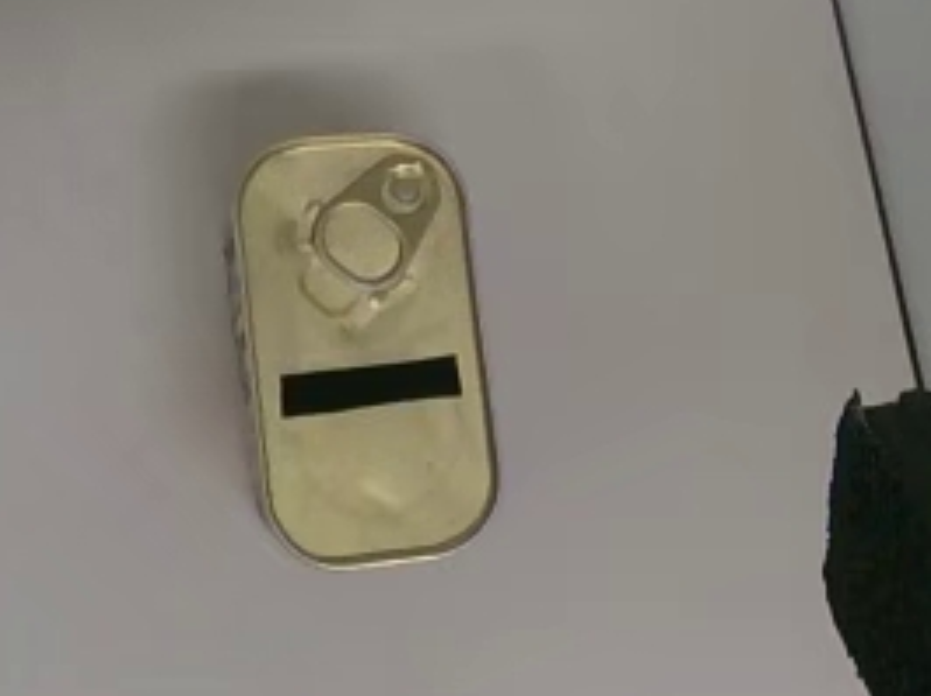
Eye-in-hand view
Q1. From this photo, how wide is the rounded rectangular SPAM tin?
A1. 5.7cm, roughly.

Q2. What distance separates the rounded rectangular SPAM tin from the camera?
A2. I'd estimate 32.3cm.

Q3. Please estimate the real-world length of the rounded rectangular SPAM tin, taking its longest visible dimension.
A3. Maybe 10.2cm.

